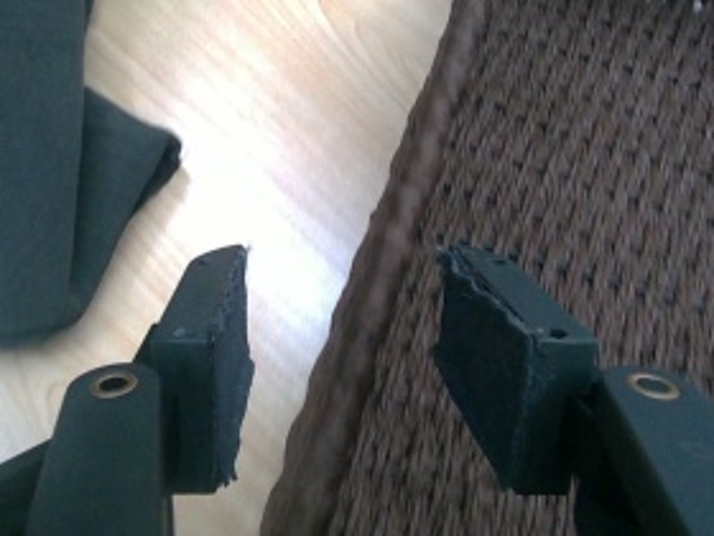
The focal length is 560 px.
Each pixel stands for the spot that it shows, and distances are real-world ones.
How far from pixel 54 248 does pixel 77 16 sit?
10.3cm

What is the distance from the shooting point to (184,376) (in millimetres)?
73

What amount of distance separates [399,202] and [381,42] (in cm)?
9.9

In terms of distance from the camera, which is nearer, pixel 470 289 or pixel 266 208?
pixel 470 289

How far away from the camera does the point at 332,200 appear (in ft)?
0.859

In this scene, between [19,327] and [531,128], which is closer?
[19,327]

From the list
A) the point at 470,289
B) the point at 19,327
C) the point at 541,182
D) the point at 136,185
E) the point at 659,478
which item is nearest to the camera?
the point at 659,478

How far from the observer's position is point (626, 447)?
0.212ft

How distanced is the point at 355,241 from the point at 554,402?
0.596ft

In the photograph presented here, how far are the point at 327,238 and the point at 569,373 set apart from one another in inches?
7.24

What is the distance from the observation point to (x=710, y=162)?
29.0cm

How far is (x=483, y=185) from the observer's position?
0.897 feet

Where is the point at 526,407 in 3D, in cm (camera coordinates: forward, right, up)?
(7.8, 2.3, -1.9)

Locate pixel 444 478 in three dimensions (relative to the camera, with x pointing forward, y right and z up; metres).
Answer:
(0.221, 0.033, -0.082)

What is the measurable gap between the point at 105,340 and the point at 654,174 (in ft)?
0.881

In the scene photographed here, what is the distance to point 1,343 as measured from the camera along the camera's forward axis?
0.711 ft

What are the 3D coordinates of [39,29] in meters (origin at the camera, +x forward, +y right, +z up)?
(0.210, -0.129, 0.097)

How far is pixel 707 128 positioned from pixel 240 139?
0.778 feet

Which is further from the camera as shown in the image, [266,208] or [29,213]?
[266,208]

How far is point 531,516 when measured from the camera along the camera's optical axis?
0.721ft

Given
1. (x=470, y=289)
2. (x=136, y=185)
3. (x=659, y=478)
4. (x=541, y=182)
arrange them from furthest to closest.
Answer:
(x=541, y=182)
(x=136, y=185)
(x=470, y=289)
(x=659, y=478)

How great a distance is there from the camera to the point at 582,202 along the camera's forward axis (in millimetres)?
275

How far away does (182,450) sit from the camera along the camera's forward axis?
75mm
